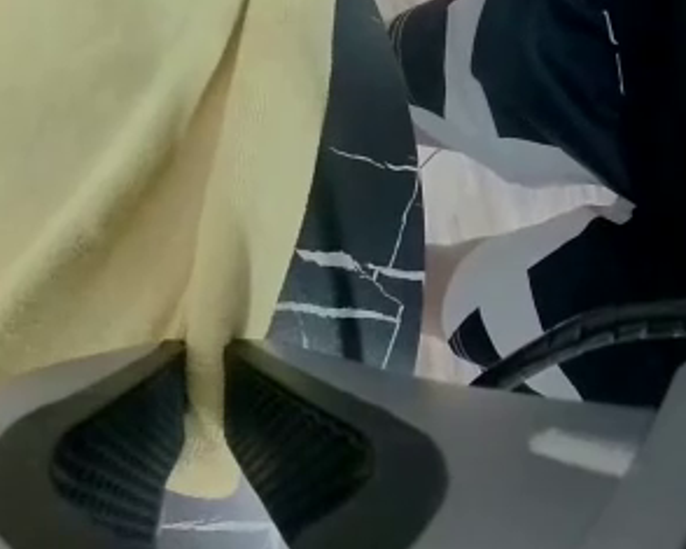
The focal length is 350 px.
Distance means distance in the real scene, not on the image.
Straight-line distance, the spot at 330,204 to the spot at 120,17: 4 in.
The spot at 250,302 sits 5 in from the camera.
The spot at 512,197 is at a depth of 57 in.
